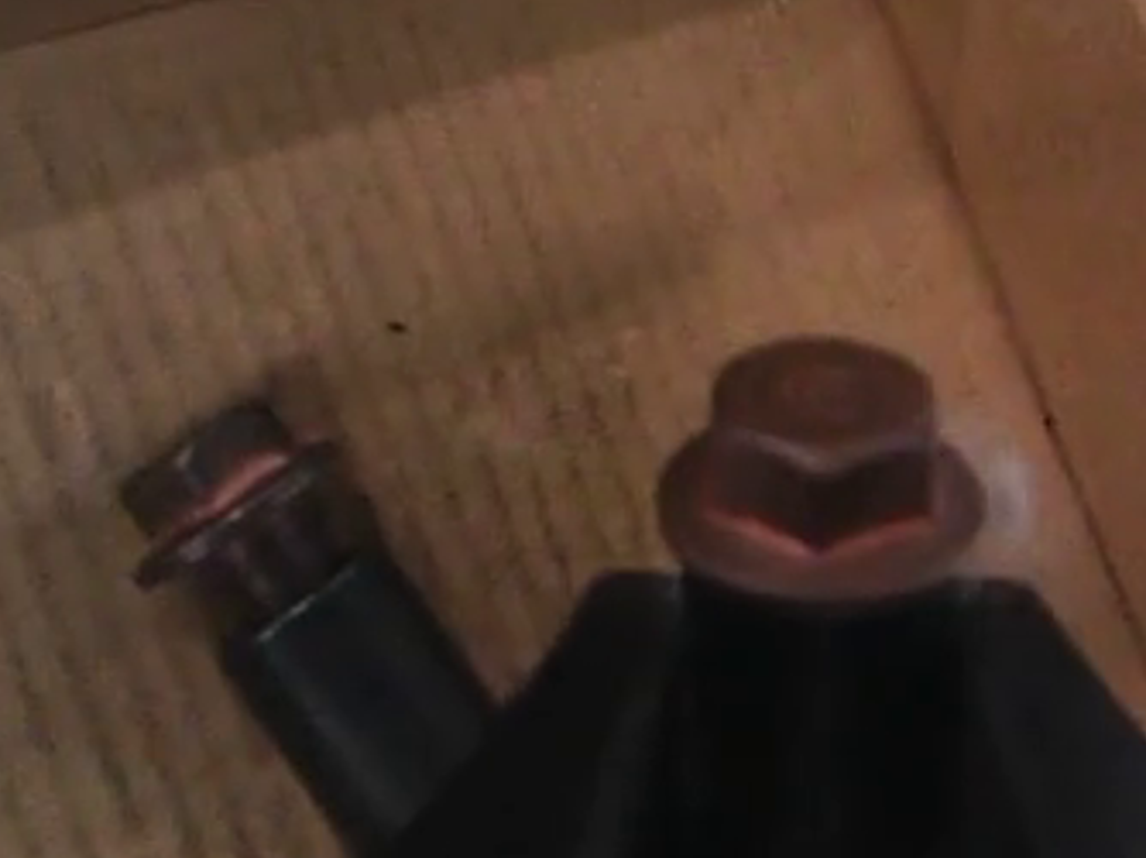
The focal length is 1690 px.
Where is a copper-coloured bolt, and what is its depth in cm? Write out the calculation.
Location: (818, 489)
Edges: (821, 338), (821, 598)
Apparent size = 598 - 338 = 260 px
True size ≈ 1.6 cm
Depth = focal length × true size / apparent size = 1690 × 1.6 / 260 = 10.4 cm
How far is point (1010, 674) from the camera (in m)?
0.098
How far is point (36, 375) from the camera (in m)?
0.155
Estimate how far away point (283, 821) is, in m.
0.156
